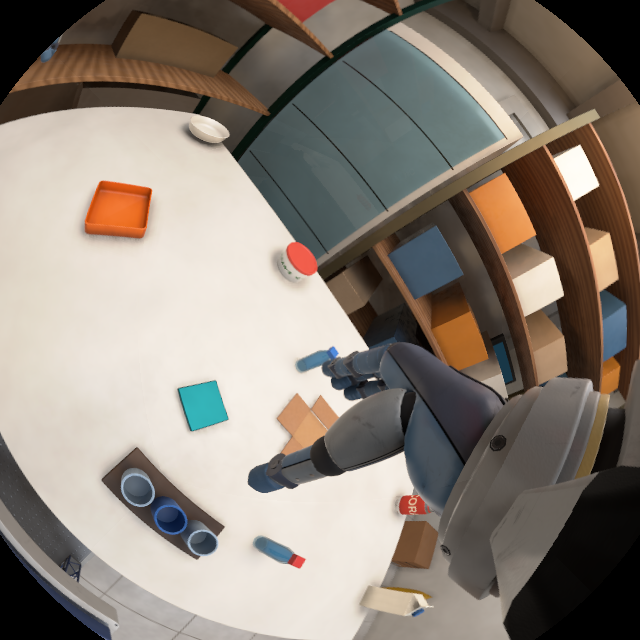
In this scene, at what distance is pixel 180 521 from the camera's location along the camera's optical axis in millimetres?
183

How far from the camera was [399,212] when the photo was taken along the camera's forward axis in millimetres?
1064

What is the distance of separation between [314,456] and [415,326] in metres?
1.752

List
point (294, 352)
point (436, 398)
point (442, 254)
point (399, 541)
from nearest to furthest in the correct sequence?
1. point (436, 398)
2. point (294, 352)
3. point (442, 254)
4. point (399, 541)

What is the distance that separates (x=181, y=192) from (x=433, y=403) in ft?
2.094

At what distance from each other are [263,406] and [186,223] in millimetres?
426

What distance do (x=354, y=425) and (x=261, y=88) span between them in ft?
8.149

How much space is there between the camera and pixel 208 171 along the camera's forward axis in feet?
1.784

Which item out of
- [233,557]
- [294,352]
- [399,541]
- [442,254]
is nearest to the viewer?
[233,557]

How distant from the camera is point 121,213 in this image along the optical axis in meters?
0.306

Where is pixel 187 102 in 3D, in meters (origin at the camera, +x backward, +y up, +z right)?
(-0.767, 1.278, -0.778)

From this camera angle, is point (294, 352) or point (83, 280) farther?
point (294, 352)

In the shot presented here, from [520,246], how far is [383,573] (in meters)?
1.764

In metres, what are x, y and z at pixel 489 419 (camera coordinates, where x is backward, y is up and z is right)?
(-0.047, -0.027, 0.045)

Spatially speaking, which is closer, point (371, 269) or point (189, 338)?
point (189, 338)

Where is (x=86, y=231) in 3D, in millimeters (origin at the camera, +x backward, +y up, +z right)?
(-238, 156, -411)

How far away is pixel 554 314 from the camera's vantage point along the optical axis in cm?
131.6

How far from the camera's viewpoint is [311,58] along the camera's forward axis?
3.670 ft

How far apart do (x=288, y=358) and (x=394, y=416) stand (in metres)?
0.445

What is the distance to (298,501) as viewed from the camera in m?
0.353

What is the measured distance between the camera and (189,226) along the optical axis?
0.434 metres

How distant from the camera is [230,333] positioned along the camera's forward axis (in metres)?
0.420

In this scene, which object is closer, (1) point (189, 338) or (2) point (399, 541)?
(1) point (189, 338)
